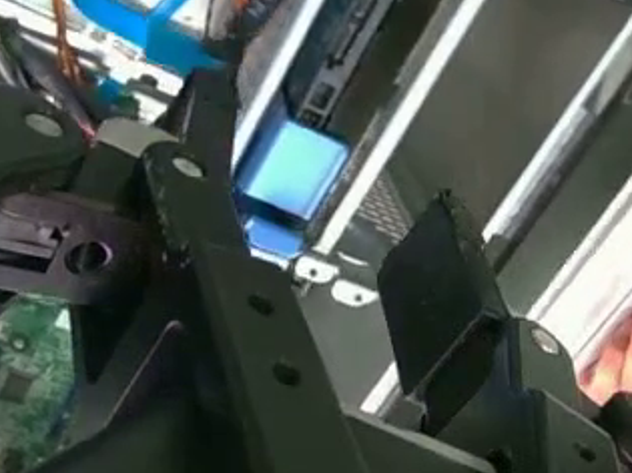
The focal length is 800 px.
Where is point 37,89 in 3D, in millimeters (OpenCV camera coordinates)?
(-107, -57, 300)

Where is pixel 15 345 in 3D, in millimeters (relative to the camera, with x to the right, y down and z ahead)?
(-161, 58, 417)

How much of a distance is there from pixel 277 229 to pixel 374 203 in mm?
91

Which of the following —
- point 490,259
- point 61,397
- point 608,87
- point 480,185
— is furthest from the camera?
point 61,397

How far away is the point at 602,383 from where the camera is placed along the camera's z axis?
19.43 inches

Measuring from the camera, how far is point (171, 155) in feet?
0.37

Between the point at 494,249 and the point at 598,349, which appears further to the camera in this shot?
the point at 598,349

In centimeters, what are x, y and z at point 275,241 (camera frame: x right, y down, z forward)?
(-1.2, 0.1, 24.2)

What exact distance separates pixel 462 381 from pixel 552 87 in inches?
6.82

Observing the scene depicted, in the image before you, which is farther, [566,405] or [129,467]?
[566,405]

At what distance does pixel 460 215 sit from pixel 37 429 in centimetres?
37.1

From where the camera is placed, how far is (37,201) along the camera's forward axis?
0.309 ft

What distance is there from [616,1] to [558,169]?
0.05 m

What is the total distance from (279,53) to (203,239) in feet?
0.47

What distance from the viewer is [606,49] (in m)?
0.23

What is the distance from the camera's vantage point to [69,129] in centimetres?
10.3

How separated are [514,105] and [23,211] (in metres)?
0.23

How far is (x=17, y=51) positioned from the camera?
0.943 ft

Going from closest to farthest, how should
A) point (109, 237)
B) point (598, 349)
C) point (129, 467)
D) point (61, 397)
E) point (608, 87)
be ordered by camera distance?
point (129, 467) < point (109, 237) < point (608, 87) < point (61, 397) < point (598, 349)

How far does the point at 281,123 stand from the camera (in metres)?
0.23

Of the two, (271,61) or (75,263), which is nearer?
(75,263)

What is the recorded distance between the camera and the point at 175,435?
75 mm

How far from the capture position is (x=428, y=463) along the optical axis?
0.09 meters
